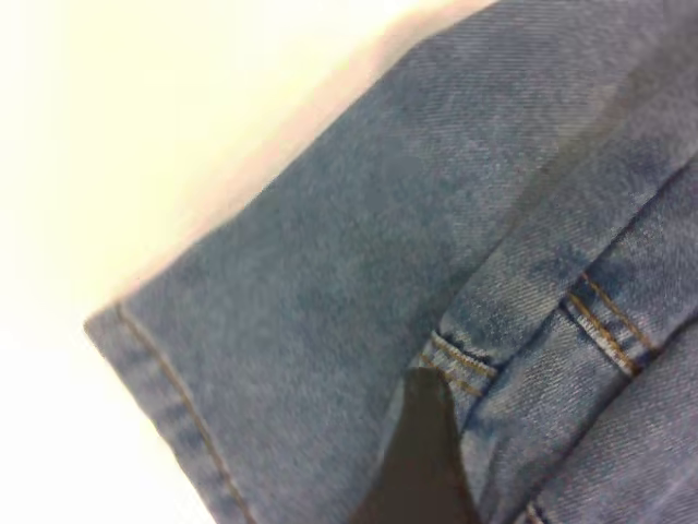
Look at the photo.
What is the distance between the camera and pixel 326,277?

7.6 inches

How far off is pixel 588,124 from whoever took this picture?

6.9 inches

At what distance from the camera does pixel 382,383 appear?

7.6 inches

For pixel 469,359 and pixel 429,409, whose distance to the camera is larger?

pixel 469,359

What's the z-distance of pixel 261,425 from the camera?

7.9 inches

